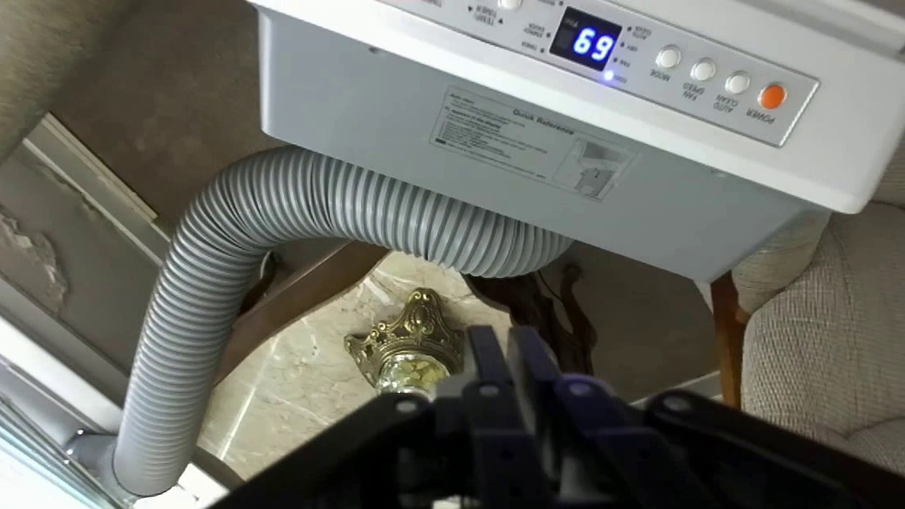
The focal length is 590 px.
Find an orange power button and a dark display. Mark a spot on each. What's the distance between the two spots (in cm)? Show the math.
Orange power button: pixel (772, 94), depth ≈ 40.1 cm
Dark display: pixel (587, 34), depth ≈ 39.5 cm
Gap in the image plane ≈ 13.4 cm
Depth gap = 40.1 - 39.5 = 0.6 cm
Distance = √(gap in the image plane² + depth gap²) = √(13.4² + 0.6²) = 13.4 cm
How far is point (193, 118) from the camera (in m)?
1.336
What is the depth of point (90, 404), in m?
1.197
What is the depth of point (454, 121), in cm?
46.6
